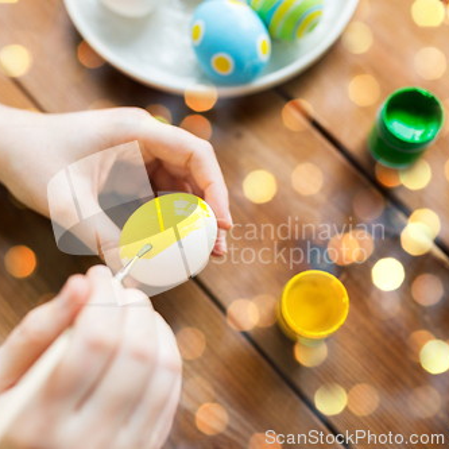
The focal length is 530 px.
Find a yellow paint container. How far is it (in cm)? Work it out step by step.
Pixel: (312, 306)
Opposite edges: (290, 337), (333, 275)
Span in the image = sqrt((333 - 290)**2 + (337 - 275)**2) = 75 px
True span ~ 3.8 cm
Depth = focal length * true span / span in the image = 530 * 3.8 / 75 = 26.9 cm
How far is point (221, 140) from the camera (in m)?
0.286
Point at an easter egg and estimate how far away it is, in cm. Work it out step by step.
Pixel: (169, 239)
Opposite edges: (130, 273), (208, 205)
Span in the image = sqrt((208 - 130)**2 + (273 - 205)**2) = 103 px
True span ~ 4.5 cm
Depth = focal length * true span / span in the image = 530 * 4.5 / 103 = 23.2 cm
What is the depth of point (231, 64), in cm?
26.5
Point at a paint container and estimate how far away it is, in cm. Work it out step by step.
Pixel: (405, 127)
Opposite edges: (380, 162), (430, 92)
Span in the image = sqrt((430 - 380)**2 + (162 - 92)**2) = 86 px
True span ~ 4.5 cm
Depth = focal length * true span / span in the image = 530 * 4.5 / 86 = 27.7 cm
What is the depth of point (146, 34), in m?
0.291
